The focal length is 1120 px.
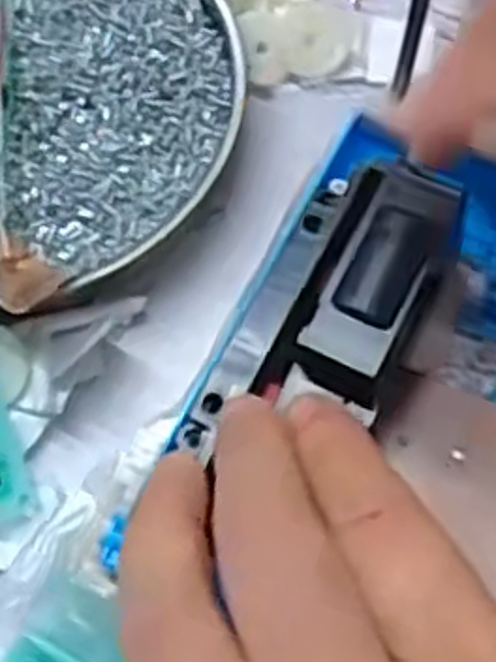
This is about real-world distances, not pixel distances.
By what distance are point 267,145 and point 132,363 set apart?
0.08 meters

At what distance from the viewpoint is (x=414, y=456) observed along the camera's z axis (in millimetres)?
263

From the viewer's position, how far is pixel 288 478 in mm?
220

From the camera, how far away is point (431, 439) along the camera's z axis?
0.26m

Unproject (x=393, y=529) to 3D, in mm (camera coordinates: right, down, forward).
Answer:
(26, 35, 206)

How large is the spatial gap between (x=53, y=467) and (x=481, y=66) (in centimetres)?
15.7

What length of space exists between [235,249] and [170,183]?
0.03 metres

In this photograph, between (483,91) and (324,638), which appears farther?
(483,91)

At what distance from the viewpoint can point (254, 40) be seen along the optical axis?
341 millimetres

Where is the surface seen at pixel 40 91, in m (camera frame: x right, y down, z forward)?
(-0.063, -0.073, 0.334)

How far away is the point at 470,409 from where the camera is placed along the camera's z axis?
264 mm

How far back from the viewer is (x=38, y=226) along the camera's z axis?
1.050 feet

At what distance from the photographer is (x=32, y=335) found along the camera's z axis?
0.31m

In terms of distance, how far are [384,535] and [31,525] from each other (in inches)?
4.79

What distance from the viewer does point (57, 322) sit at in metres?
0.31

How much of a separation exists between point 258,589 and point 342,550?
0.02m

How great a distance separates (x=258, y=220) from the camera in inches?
12.87

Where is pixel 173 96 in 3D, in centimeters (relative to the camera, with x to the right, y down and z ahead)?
(-2.2, -7.0, 33.0)
